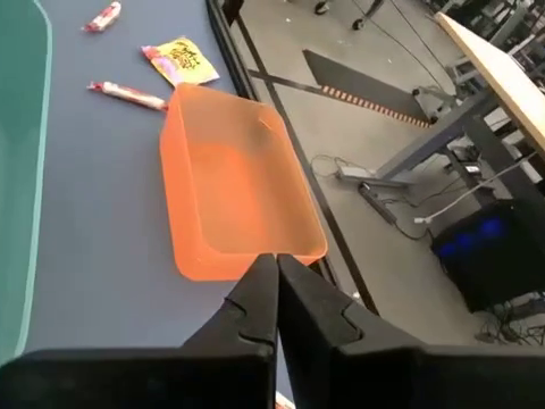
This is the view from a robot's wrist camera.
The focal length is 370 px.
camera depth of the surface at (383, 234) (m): 2.05
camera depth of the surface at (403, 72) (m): 3.76
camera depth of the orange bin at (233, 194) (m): 0.40
